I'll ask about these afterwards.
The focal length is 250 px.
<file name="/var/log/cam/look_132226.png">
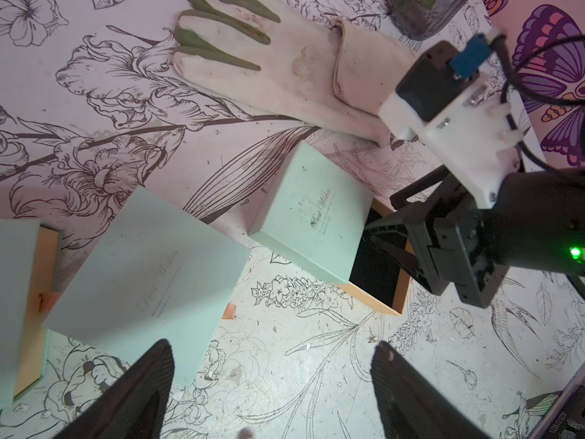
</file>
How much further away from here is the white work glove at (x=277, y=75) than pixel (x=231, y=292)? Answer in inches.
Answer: 3.4 inches
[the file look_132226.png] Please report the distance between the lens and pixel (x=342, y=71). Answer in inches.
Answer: 11.8 inches
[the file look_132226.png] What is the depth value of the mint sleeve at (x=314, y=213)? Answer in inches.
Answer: 8.6 inches
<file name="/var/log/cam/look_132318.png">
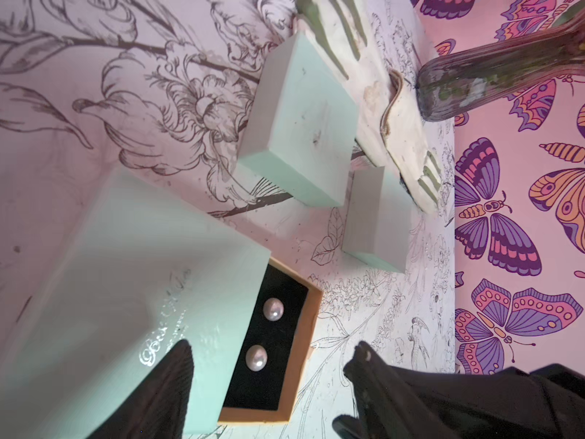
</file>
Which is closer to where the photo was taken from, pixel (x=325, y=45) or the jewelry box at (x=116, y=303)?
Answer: the jewelry box at (x=116, y=303)
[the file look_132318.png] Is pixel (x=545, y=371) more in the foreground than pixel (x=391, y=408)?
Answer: no
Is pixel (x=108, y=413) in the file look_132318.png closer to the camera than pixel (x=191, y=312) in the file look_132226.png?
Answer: yes
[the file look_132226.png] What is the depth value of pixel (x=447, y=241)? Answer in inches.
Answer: 6.5 inches
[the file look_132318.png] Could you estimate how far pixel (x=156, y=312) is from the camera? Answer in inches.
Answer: 4.0 inches
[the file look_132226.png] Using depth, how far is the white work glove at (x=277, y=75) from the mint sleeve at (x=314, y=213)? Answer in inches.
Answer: 5.9 inches
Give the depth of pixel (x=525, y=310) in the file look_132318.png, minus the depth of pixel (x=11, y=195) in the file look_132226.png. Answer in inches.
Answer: 17.7 inches
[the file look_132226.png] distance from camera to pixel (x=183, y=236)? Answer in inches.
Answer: 6.6 inches
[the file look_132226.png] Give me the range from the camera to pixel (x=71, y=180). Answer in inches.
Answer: 6.8 inches
